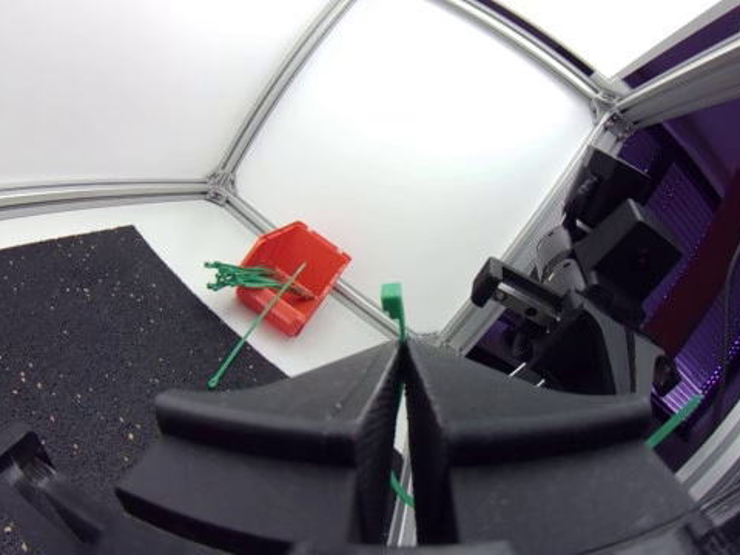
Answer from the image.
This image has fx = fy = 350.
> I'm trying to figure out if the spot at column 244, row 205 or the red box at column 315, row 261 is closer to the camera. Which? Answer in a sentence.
Of the spot at column 244, row 205 and the red box at column 315, row 261, the one in front from the camera's view is the red box at column 315, row 261.
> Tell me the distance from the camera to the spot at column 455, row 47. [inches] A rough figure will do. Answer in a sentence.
The distance between the lens and the spot at column 455, row 47 is 26 inches.
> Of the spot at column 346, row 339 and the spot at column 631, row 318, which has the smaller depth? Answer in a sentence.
Comparing the spot at column 346, row 339 with the spot at column 631, row 318, the nearer to the camera is the spot at column 631, row 318.
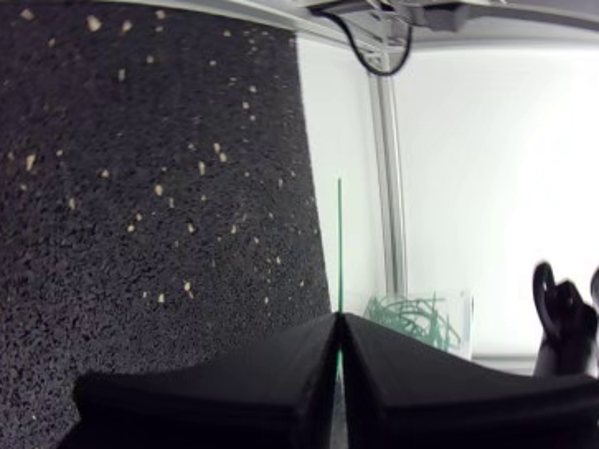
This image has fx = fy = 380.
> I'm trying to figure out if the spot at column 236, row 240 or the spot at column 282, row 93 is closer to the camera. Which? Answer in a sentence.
Of the spot at column 236, row 240 and the spot at column 282, row 93, the one in front from the camera's view is the spot at column 236, row 240.
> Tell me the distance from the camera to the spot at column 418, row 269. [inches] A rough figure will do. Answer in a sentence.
The distance between the lens and the spot at column 418, row 269 is 31 inches.
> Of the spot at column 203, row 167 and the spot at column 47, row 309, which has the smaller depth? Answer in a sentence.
Comparing the spot at column 203, row 167 with the spot at column 47, row 309, the nearer to the camera is the spot at column 47, row 309.
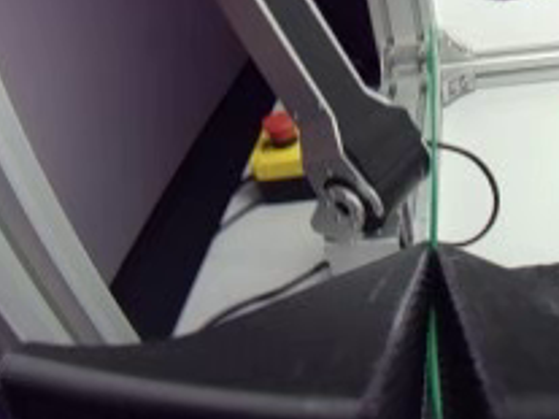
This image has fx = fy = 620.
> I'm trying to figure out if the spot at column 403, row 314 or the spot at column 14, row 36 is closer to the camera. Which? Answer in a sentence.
Of the spot at column 403, row 314 and the spot at column 14, row 36, the one in front from the camera's view is the spot at column 403, row 314.
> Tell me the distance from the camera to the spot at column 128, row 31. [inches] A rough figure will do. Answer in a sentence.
The distance between the lens and the spot at column 128, row 31 is 72 inches.
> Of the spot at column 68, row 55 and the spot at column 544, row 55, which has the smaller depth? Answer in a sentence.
Comparing the spot at column 68, row 55 with the spot at column 544, row 55, the nearer to the camera is the spot at column 544, row 55.
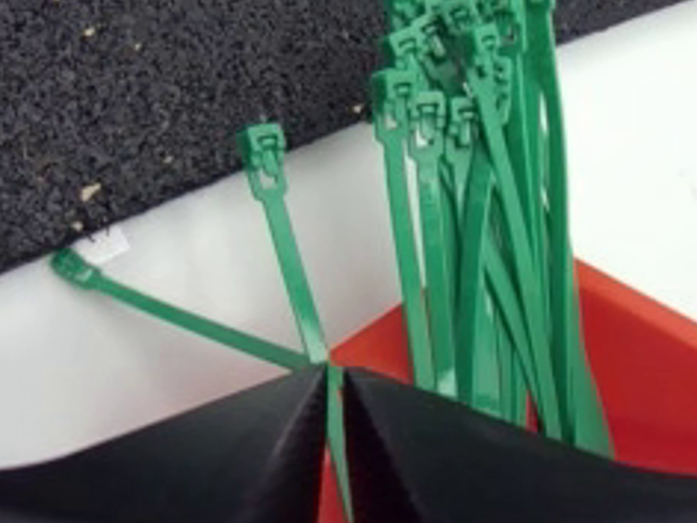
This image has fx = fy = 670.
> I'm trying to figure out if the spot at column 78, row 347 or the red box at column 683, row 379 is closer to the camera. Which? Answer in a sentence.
Of the spot at column 78, row 347 and the red box at column 683, row 379, the one in front from the camera's view is the red box at column 683, row 379.
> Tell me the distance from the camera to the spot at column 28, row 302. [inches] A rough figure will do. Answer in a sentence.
The distance between the lens and the spot at column 28, row 302 is 7 inches.
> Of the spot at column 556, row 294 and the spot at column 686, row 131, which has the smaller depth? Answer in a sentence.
Comparing the spot at column 556, row 294 with the spot at column 686, row 131, the nearer to the camera is the spot at column 556, row 294.
